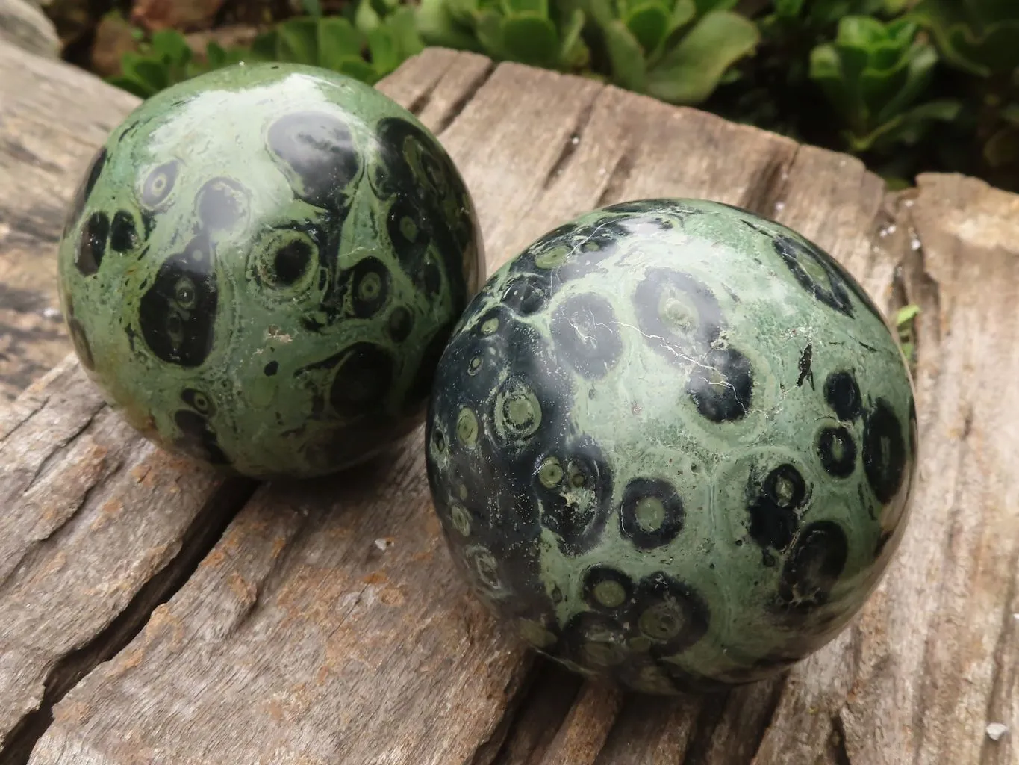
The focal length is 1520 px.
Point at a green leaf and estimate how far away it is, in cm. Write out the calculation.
Position in the image: (702, 58)
Edges: (655, 97), (748, 19)
Span in the image = √((748 - 655)² + (97 - 19)²) = 121 px
Real span ≈ 2.9 cm
Depth = focal length × real span / span in the image = 1520 × 2.9 / 121 = 36.4 cm
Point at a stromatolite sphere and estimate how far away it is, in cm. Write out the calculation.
Position in the image: (670, 444)
Edges: (516, 257), (829, 636)
Span in the image = √((829 - 516)² + (636 - 257)²) = 492 px
Real span ≈ 6.7 cm
Depth = focal length × real span / span in the image = 1520 × 6.7 / 492 = 20.7 cm
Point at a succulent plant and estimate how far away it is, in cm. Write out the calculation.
Position in the image: (879, 81)
Edges: (839, 22), (919, 138)
Span in the image = √((919 - 839)² + (138 - 22)²) = 141 px
Real span ≈ 3.4 cm
Depth = focal length × real span / span in the image = 1520 × 3.4 / 141 = 36.7 cm
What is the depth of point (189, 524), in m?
0.244
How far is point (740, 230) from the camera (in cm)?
21.5
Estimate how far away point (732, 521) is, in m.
0.201
